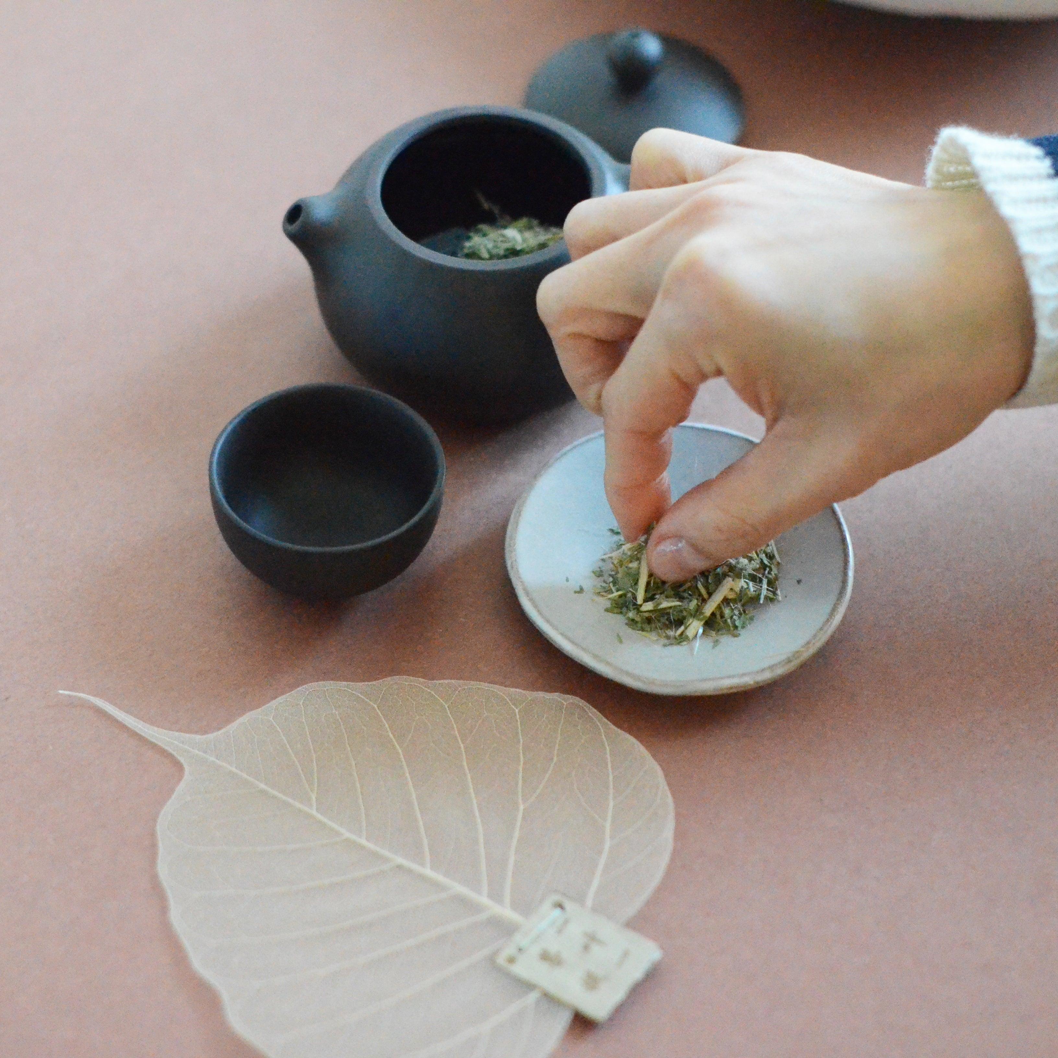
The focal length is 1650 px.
For the white ceramic dish, the width is 9.8 cm.
For the small black bowl, the width is 6.9 cm.
For the black ceramic teapot, the width is 9.4 cm.
The longest measurement of the paper tag is around 3.5 cm.
The span of the teapot lid along its longest direction is 7.7 cm.
